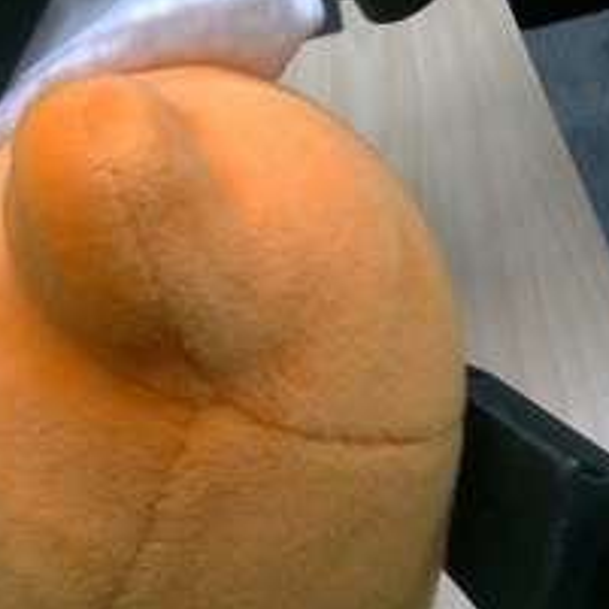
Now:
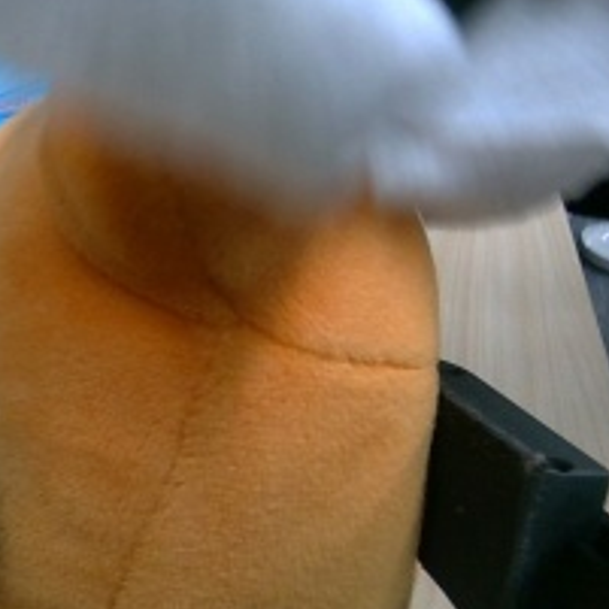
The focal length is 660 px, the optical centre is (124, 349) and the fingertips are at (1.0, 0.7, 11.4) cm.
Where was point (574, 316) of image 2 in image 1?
[543, 149]
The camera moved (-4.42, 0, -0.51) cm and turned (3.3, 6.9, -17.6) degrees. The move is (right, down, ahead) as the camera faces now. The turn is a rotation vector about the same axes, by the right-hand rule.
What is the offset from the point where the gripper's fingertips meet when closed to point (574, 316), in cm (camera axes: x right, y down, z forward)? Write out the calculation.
In image 1: (543, 149)
Lens distortion: small
Corrected for the turn = (543, 149) rotated by (-3.3, -6.9, 17.6) degrees = (468, 315)
Parallax in x = 468 − 574 = -106 px
Pixels from centre = 468 − 124 = 344 px
Depth = (focal length × move right − pixels from centre × move ahead) / parallax = (660 × (-4.42) − 344 × (-0.51)) / (-106) = (-2917.2 − (-175.44)) / (-106) = -2741.76 / (-106) = 25.9 cm
Right of the camera ≈ 17.9 cm
Down from the camera ≈ -1.3 cm
Offset = (right, down, depth) − fingertips = (17.9, -1.3, 25.9) − (1.0, 0.7, 11.4) = (16.9, -2.0, 14.5) cm
Between the fingers? no
